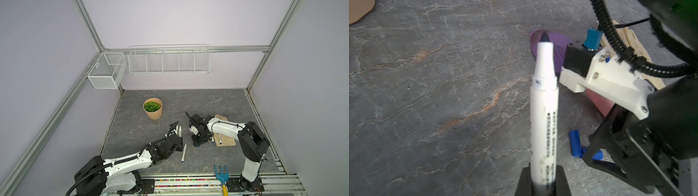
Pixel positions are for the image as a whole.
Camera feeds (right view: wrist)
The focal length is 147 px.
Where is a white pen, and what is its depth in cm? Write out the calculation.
Location: (543, 122)
Endpoints: (530, 131), (557, 131)
Size in pixels = 557 - 530 = 27 px
Real size ≈ 1.3 cm
Distance = focal length * real size / size in pixels = 147 * 1.3 / 27 = 7.1 cm
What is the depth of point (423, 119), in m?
0.17
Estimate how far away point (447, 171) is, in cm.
16.3
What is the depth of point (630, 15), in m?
0.42
